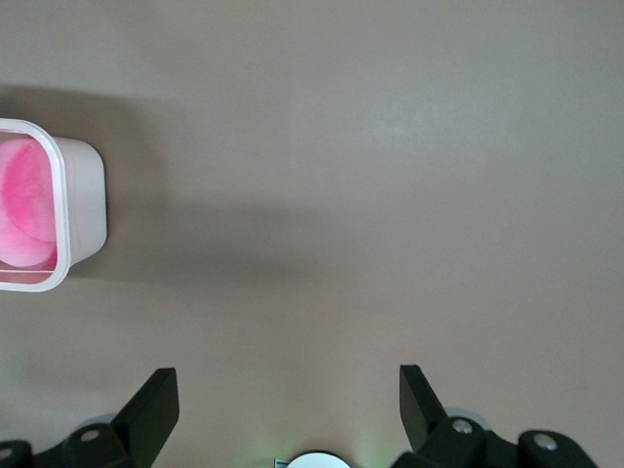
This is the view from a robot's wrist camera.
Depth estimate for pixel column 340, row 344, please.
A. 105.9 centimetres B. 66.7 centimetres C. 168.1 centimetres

B.

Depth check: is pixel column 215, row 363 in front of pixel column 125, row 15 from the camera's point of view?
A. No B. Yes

A.

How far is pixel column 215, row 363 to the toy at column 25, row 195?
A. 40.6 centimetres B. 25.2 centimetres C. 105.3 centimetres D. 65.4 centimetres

A.

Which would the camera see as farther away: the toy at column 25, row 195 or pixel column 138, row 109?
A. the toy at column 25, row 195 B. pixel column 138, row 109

B.

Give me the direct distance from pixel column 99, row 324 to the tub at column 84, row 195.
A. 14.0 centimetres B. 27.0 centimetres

B.

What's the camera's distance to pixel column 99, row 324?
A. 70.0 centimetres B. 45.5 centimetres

A.

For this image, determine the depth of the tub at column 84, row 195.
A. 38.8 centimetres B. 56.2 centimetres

B.

